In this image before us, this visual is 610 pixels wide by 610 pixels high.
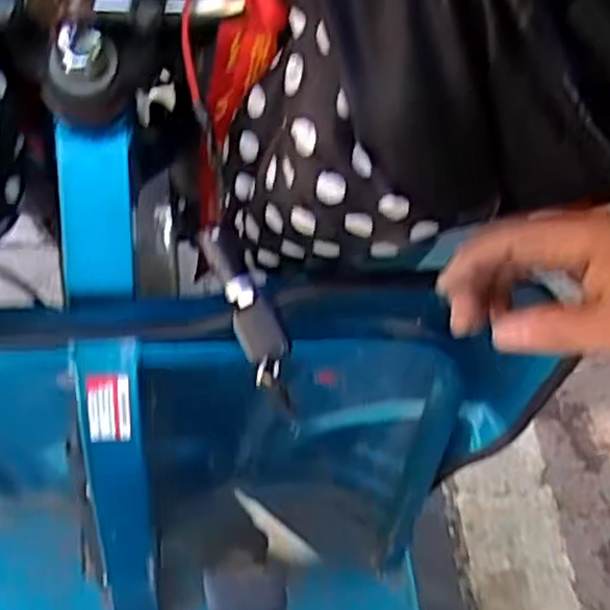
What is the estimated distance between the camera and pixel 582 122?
0.37 meters

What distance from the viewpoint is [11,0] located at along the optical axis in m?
0.43

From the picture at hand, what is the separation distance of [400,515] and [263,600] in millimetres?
174

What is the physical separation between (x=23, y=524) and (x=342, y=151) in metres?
0.69

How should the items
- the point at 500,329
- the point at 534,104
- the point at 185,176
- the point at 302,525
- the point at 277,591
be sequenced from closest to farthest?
the point at 534,104, the point at 500,329, the point at 277,591, the point at 185,176, the point at 302,525

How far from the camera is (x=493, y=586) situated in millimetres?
1186

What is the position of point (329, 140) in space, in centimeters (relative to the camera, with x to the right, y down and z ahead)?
(1.2, -8.4, 39.5)

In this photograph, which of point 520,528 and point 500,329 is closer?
point 500,329

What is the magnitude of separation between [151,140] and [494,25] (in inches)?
15.52

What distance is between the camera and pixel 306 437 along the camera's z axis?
32.67 inches

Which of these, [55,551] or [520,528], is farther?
[520,528]

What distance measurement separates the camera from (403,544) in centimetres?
86.7

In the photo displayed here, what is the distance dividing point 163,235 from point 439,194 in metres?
0.68

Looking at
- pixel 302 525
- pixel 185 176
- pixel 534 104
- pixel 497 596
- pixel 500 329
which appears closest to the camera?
pixel 534 104

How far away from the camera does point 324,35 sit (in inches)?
14.93

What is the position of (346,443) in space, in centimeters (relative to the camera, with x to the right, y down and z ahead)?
(4.4, 15.2, 83.6)

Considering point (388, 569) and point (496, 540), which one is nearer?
point (388, 569)

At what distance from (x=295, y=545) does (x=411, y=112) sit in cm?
66.3

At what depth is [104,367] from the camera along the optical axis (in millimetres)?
573

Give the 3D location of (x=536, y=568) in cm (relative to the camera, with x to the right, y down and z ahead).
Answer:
(36.0, 41.2, 120.3)

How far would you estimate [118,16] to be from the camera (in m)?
0.46

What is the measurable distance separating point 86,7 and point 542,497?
3.513 feet

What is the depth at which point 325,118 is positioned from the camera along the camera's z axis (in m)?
0.39
